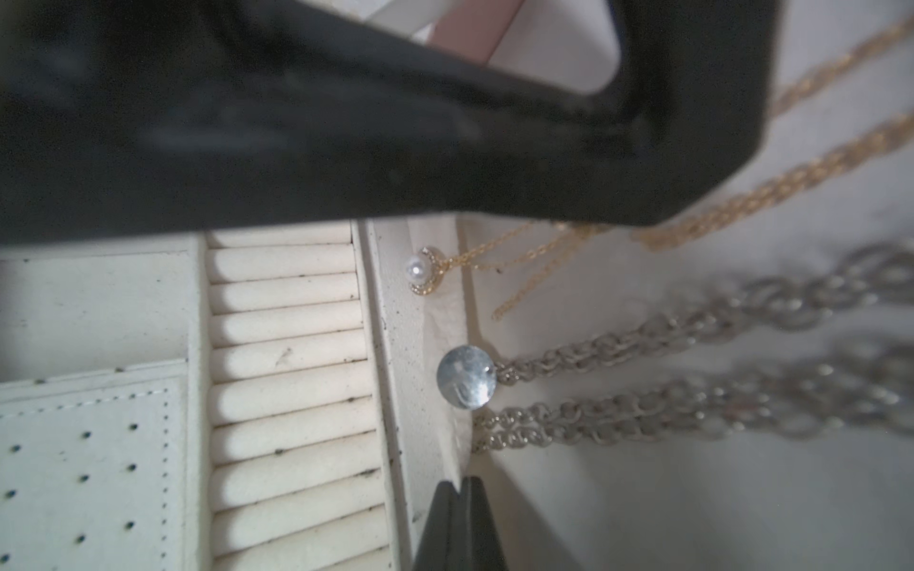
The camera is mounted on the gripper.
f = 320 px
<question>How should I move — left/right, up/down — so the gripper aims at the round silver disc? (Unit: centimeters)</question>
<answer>0.3 centimeters to the right, 3.0 centimeters up</answer>
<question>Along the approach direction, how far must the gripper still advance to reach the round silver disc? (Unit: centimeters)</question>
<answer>1.4 centimeters</answer>
